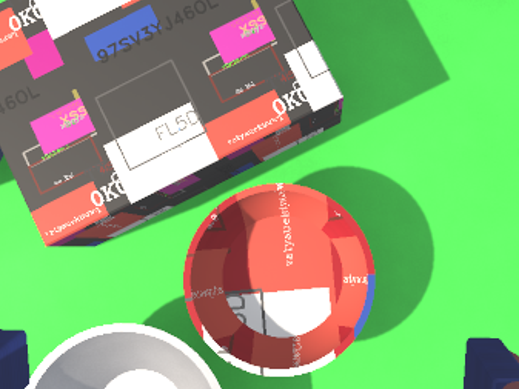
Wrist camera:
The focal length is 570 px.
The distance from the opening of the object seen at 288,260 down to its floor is 21 millimeters.
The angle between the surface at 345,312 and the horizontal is 62°.
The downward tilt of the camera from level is 82°.
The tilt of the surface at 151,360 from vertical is 46°.
